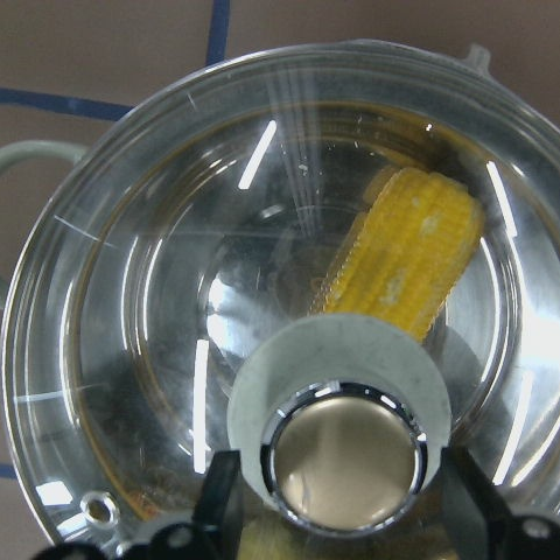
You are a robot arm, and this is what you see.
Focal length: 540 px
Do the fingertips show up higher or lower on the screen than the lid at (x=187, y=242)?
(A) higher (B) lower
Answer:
(B)
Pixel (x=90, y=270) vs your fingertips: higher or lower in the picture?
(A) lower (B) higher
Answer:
(B)
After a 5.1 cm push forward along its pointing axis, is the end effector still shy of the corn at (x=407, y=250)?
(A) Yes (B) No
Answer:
(A)
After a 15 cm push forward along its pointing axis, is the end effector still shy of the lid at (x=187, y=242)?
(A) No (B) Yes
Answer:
(A)
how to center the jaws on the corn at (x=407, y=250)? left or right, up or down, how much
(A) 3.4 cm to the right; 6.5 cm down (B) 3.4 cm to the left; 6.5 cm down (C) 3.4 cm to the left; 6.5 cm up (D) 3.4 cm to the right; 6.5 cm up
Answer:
(D)
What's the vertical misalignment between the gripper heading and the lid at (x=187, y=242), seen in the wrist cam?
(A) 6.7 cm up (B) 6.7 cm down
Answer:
(A)
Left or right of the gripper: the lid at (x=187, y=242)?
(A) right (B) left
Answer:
(B)
